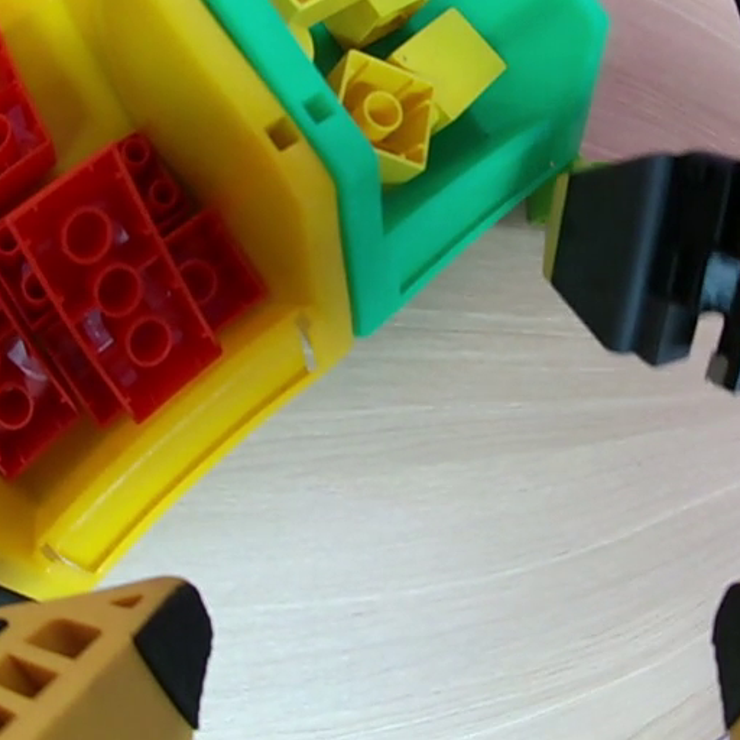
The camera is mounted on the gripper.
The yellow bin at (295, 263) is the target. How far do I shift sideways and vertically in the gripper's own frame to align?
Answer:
In the gripper frame, pointing the fingers straight at the yellow bin at (295, 263) calls for a shift of 4.1 centimeters left and 3.1 centimeters up.
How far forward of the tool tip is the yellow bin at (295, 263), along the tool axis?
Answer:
Close to 7.6 centimeters.
